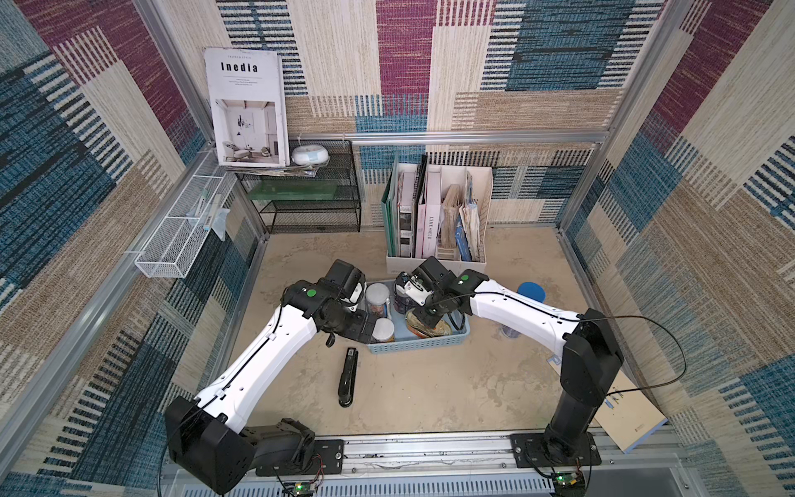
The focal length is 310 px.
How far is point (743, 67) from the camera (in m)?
0.598
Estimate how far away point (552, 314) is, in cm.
51.2
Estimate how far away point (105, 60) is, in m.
0.612
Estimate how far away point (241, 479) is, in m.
0.442
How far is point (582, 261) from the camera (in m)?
1.157
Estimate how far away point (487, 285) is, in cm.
60.0
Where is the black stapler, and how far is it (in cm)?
(347, 385), 81.9 cm
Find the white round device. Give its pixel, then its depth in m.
(307, 155), 0.871 m
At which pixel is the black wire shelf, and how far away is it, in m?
(317, 190), 1.048 m
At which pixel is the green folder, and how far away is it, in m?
(389, 201), 0.866 m
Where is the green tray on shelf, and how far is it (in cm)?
(306, 190), 104.1 cm
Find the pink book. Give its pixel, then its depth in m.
(428, 246), 1.054 m
